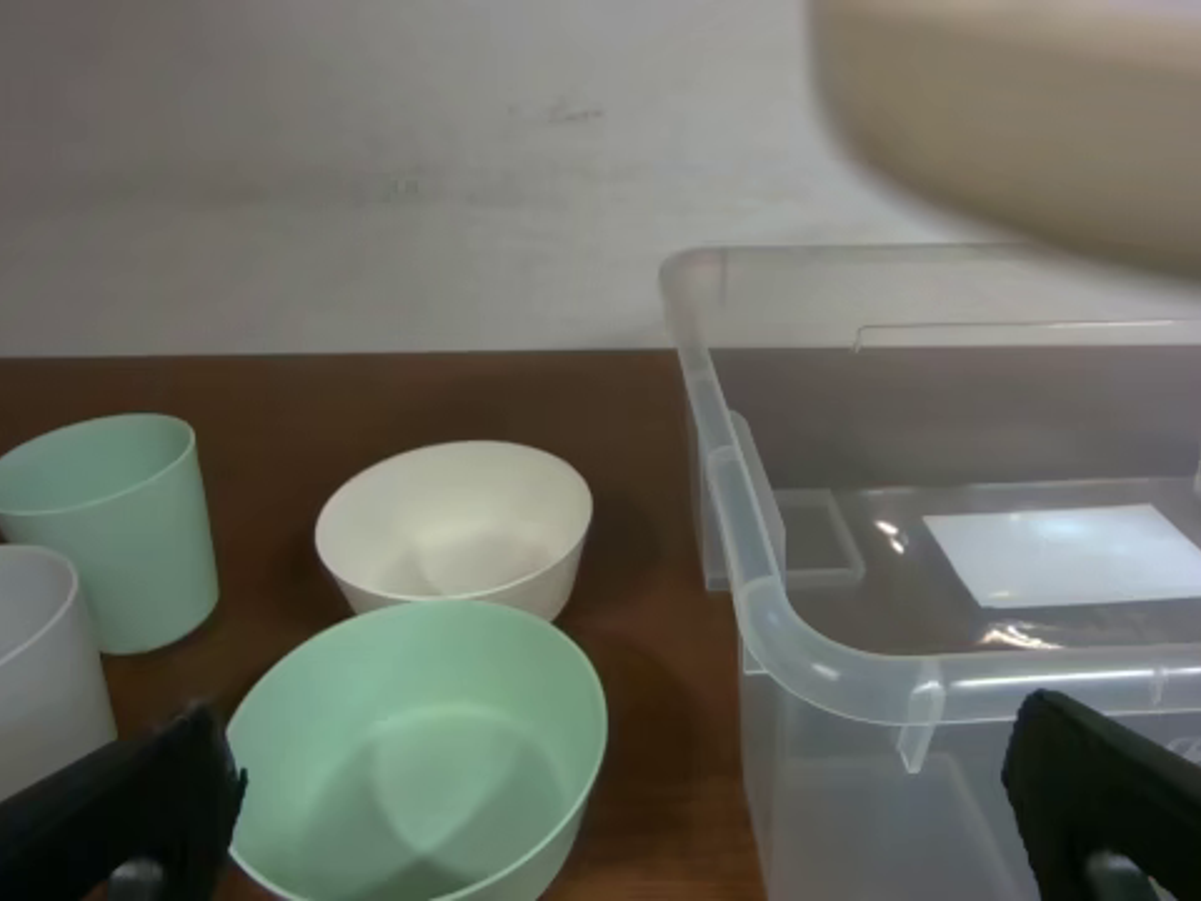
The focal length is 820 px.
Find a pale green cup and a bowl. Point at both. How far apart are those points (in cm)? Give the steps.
Pale green cup: at (141, 526), depth ≈ 31.6 cm
Bowl: at (459, 524), depth ≈ 40.4 cm
Difference in the image plane ≈ 10.6 cm
Depth difference = 40.4 − 31.6 = 8.8 cm
Distance = √(difference in the image plane² + depth difference²) = √(10.6² + 8.8²) = 13.8 cm
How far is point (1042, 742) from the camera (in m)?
0.09
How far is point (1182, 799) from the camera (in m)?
0.07
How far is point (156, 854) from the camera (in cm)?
8.1
